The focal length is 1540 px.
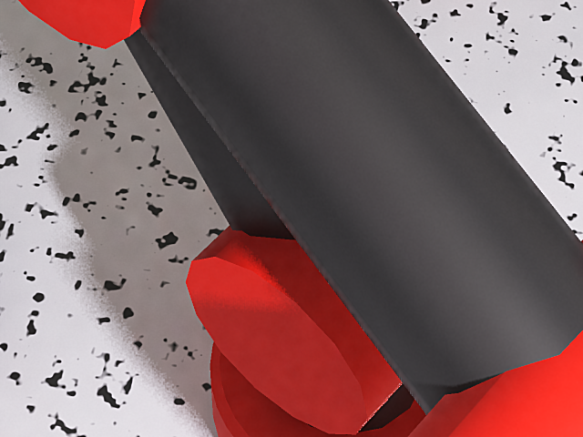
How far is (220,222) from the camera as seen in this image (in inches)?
27.38

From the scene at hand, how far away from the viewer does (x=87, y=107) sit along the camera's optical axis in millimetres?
731

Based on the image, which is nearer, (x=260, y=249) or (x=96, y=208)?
(x=260, y=249)

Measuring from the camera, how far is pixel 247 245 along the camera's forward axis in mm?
518

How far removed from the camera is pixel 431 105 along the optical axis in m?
0.42

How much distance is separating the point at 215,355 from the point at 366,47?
22.6cm

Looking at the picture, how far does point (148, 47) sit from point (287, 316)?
0.331 ft

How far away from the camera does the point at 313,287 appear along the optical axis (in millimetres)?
503

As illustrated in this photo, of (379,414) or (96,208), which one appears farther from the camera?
(96,208)

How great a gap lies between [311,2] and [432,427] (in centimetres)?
12.2

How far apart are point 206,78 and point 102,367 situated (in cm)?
24.5

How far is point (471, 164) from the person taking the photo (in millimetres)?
416

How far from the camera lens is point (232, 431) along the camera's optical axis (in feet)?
1.98

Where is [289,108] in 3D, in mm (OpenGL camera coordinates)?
(-1, 30, -423)

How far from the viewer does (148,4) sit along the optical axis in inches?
17.51

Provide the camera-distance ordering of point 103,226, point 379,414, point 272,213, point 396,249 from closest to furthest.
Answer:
1. point 396,249
2. point 272,213
3. point 379,414
4. point 103,226

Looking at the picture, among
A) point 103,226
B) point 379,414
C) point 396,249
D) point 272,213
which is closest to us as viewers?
point 396,249

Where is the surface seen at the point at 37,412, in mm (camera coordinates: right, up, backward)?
(-106, -81, -641)

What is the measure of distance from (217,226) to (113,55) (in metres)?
0.11

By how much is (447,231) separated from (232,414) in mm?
218

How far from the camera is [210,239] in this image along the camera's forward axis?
0.69 m

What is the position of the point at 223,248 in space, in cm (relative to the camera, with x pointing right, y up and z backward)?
(-2.3, -1.0, -52.1)
